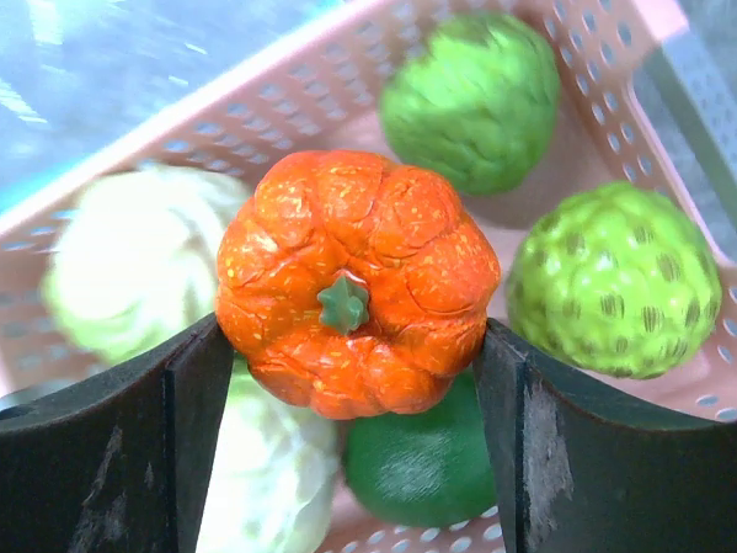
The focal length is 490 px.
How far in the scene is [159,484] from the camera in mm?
93

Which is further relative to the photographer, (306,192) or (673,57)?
(673,57)

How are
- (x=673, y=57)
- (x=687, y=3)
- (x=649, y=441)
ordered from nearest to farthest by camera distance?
(x=649, y=441), (x=673, y=57), (x=687, y=3)

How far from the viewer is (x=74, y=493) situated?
66mm

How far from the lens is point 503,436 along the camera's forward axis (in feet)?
0.398

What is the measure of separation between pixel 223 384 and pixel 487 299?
7.5 centimetres

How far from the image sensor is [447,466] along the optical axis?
0.183 meters

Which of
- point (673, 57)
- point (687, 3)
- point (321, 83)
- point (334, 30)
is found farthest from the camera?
point (687, 3)

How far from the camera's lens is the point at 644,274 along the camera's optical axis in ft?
0.504

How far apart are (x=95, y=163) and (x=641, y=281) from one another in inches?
8.03

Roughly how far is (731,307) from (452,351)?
5.35 inches

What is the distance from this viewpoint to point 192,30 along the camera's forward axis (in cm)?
26.9

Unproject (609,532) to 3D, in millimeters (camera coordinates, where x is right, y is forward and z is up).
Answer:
(37, 73, -39)

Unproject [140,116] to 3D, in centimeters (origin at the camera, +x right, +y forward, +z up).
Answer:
(-13.1, 27.7, 9.2)

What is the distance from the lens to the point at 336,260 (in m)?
0.117

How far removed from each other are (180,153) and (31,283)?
10.2 cm

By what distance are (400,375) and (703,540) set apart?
70 millimetres

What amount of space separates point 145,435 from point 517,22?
0.186 metres

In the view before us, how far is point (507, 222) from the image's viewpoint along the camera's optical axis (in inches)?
9.39

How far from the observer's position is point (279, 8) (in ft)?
0.851

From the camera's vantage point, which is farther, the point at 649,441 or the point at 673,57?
the point at 673,57

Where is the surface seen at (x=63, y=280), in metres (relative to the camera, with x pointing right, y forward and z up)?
(-0.109, 0.173, -0.001)

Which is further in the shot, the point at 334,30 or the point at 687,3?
the point at 687,3
